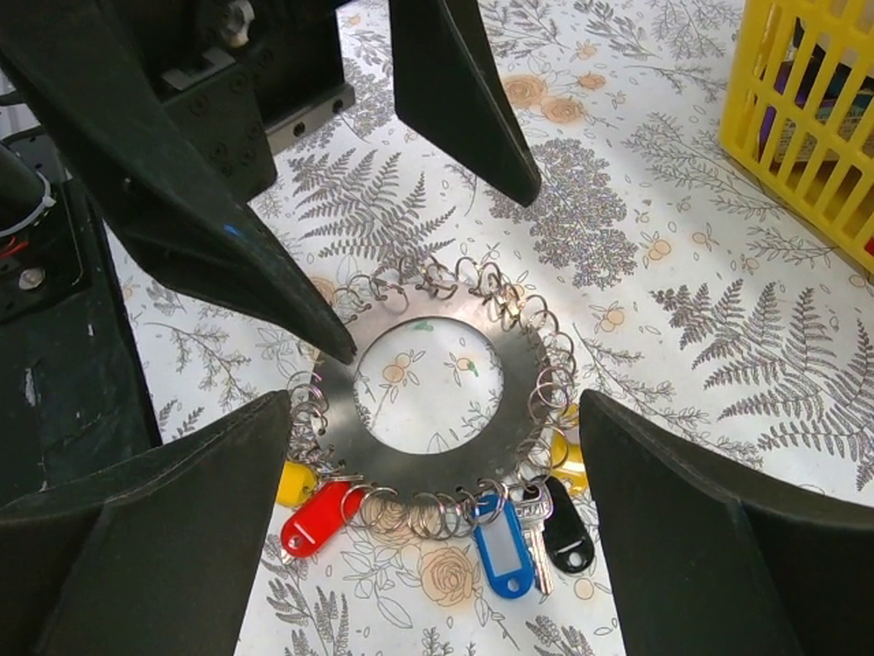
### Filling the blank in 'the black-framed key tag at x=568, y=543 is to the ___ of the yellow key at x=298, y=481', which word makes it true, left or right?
right

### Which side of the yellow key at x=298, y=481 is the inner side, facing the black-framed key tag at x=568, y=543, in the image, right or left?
right

